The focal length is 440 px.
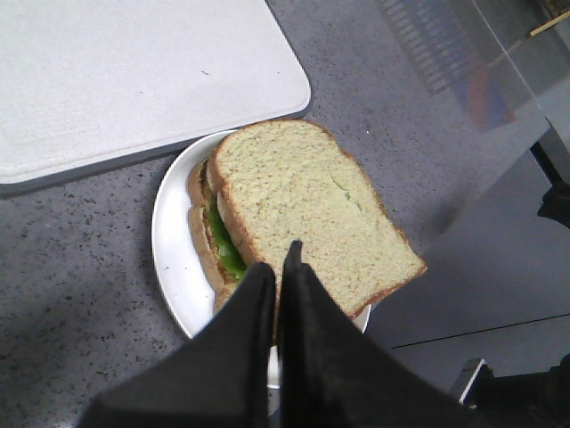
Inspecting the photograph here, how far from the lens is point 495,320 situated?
114.6cm

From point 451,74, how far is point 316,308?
676 millimetres

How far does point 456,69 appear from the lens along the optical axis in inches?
27.69

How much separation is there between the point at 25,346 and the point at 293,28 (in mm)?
378

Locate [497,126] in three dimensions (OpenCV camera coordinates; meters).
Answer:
(0.343, -0.110, 0.712)

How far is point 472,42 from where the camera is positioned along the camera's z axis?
803mm

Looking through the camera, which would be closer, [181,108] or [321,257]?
[321,257]

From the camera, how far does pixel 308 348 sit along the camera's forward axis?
79 mm

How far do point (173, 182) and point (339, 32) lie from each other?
33.0 centimetres

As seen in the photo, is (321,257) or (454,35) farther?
(454,35)

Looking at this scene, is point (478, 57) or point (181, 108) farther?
point (478, 57)

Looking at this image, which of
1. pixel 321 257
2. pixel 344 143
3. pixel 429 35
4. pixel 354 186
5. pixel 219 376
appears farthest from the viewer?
pixel 429 35

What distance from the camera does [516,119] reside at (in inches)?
30.80

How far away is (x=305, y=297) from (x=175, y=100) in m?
0.257

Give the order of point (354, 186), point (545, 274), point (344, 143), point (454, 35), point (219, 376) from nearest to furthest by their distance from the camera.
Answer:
point (219, 376) < point (354, 186) < point (344, 143) < point (454, 35) < point (545, 274)

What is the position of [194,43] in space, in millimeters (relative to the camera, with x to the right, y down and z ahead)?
(-75, -123, 359)

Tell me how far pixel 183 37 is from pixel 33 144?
157mm

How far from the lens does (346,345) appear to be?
0.079 metres

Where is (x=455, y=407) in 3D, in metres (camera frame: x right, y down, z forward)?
(0.023, 0.029, 0.061)

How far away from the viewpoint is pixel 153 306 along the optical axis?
0.850ft

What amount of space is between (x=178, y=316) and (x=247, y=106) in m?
0.188

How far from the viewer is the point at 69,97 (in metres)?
0.273

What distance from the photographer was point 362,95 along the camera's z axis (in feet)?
1.635
